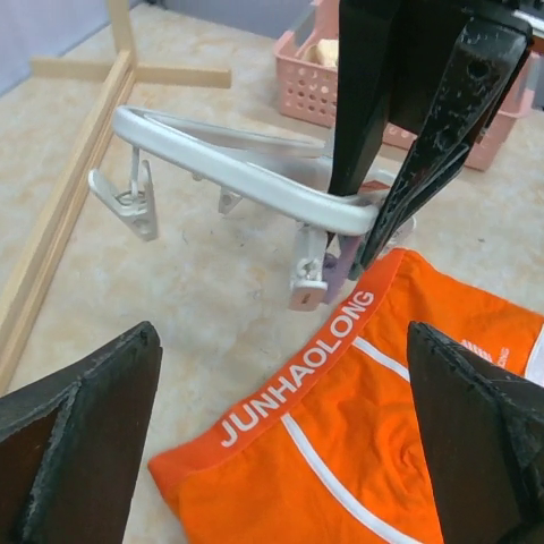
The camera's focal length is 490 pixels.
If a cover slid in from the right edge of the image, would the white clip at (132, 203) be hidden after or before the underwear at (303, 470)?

after

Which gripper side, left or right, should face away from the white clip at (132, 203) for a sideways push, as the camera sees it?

right

